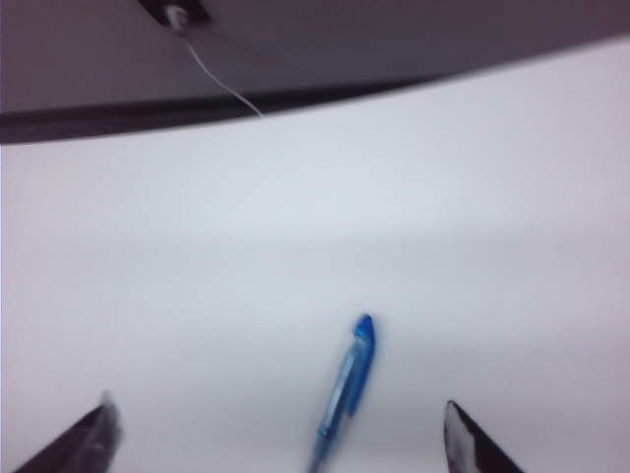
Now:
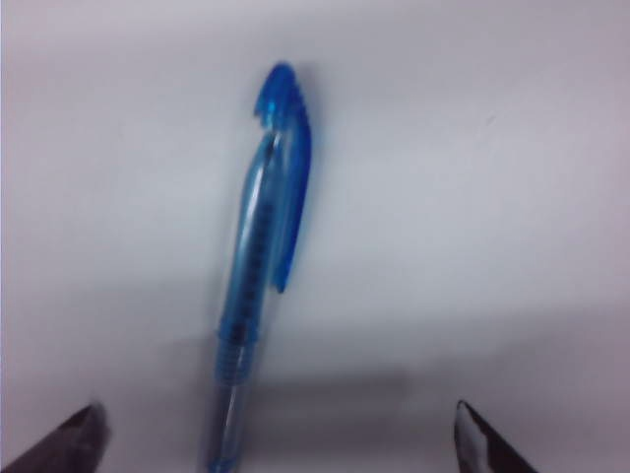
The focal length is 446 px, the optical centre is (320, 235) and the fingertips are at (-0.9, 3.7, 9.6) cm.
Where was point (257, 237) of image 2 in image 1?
[345, 386]
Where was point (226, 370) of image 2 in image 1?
[320, 452]
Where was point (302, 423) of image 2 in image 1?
out of view
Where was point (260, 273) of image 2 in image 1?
[343, 403]
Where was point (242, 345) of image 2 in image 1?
[329, 439]
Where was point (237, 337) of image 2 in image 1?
[328, 435]
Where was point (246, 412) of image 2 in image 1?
out of view
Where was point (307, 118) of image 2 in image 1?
[374, 336]
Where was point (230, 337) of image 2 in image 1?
[325, 434]
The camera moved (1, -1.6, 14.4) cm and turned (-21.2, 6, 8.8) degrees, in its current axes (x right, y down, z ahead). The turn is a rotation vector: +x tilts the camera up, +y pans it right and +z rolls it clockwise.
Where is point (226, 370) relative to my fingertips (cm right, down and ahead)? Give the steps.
Match in image 1: (320, 452)
Lens distortion: small
With the camera's turn undone = (320, 452) rotated by (21.2, -6, -8.8) degrees = (293, 274)
Shift in y = 274 − 370 = -96 px
Pixels from centre = 274 − 235 = 39 px
Depth = (focal length × move down − pixels from centre × move ahead) ÷ shift = (446 × (-1.6) − 39 × 14.4) ÷ (-96) = (-713.6 − 561.6) ÷ (-96) = -1275.2 ÷ (-96) = 13.3 cm
Right of the camera = (x − centre x) × depth ÷ focal length = (226 − 320) × 13.3 ÷ 446 = -2.8 cm
Down from the camera = (y − centre y) × depth ÷ focal length = (370 − 235) × 13.3 ÷ 446 = 4.0 cm
From the fingertips = (right, down, depth) − fingertips = (-2.8, 4.0, 13.3) − (-0.9, 3.7, 9.6) = (-1.9, 0.3, 3.7) cm
Between the fingers? no
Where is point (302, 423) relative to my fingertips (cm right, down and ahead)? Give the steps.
Match in image 1: out of view, so can't triangulate
Depth by eye ≈ 13.6 cm
Right of the camera = (x − centre x) × depth ÷ focal length = (302 − 320) × 13.6 ÷ 446 = -0.5 cm
Down from the camera = (y − centre y) × depth ÷ focal length = (423 − 235) × 13.6 ÷ 446 = 5.7 cm
From the fingertips = (right, down, depth) − fingertips = (-0.5, 5.7, 13.6) − (-0.9, 3.7, 9.6) = (0.4, 2.0, 4.0) cm
Between the fingers? no
